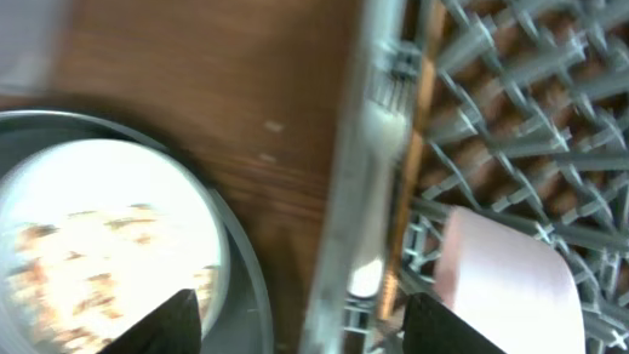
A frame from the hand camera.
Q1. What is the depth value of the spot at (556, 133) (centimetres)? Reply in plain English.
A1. The camera sees the spot at (556, 133) at a depth of 30.3 centimetres.

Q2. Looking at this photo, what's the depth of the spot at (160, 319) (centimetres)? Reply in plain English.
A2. From where the picture was taken, the spot at (160, 319) is about 7.4 centimetres away.

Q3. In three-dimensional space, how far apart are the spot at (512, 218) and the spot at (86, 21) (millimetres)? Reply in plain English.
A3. Between the spot at (512, 218) and the spot at (86, 21), the distance is 375 millimetres.

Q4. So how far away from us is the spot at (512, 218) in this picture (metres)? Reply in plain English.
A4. From the viewpoint of this photo, the spot at (512, 218) is 0.303 metres away.

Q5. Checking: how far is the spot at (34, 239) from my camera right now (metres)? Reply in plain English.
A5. The spot at (34, 239) is at a depth of 0.307 metres.

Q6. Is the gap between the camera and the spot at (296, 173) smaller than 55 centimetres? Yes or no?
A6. yes

